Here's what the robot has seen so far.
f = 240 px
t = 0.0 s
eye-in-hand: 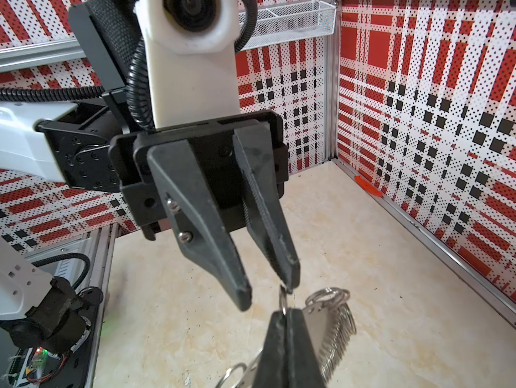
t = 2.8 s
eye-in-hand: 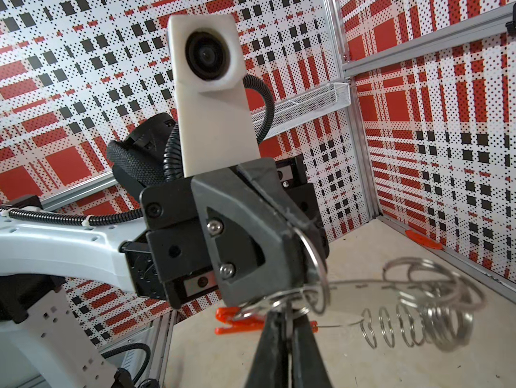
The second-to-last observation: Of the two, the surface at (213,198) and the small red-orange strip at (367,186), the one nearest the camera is the surface at (213,198).
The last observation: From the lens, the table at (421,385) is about three hundred fifty-seven millimetres away.
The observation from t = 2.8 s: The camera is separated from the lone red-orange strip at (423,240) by six hundred twenty-five millimetres.
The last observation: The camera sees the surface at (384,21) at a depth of five hundred four millimetres.
